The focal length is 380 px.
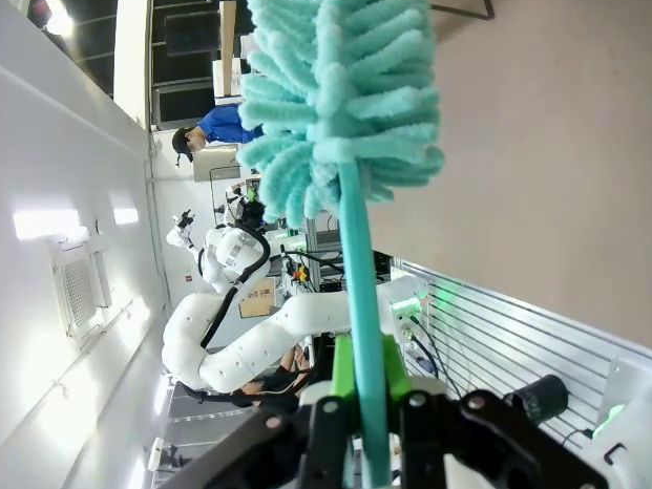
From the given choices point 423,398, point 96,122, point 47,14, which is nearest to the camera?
point 423,398

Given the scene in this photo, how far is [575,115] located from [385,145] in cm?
33.8

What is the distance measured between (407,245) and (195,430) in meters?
4.465

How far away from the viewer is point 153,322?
4866 millimetres

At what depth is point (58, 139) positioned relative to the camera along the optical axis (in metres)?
2.476

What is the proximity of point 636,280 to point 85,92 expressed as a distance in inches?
158.69

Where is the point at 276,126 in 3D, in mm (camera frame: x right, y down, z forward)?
(-18, -43, 135)

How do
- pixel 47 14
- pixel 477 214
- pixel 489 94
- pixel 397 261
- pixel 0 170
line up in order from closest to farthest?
1. pixel 489 94
2. pixel 477 214
3. pixel 397 261
4. pixel 0 170
5. pixel 47 14

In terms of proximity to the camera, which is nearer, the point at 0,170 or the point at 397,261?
the point at 397,261

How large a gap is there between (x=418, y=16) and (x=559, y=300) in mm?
395

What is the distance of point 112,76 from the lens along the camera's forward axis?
4869mm

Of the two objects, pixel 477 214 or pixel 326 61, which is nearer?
pixel 326 61

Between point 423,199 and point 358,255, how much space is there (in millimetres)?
596

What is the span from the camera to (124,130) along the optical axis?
4305mm

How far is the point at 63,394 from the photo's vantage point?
6.608 ft

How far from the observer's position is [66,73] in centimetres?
248.6

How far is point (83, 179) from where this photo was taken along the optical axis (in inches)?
118.40

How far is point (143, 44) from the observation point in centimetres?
488.2

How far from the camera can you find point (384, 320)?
1014 mm

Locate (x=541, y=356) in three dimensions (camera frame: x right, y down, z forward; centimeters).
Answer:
(37.7, 19.3, 57.5)

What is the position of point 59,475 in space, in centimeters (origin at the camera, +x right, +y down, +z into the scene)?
(-164.2, 141.9, 161.4)

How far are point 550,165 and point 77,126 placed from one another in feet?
11.987

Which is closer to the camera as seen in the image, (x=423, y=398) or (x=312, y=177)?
(x=423, y=398)
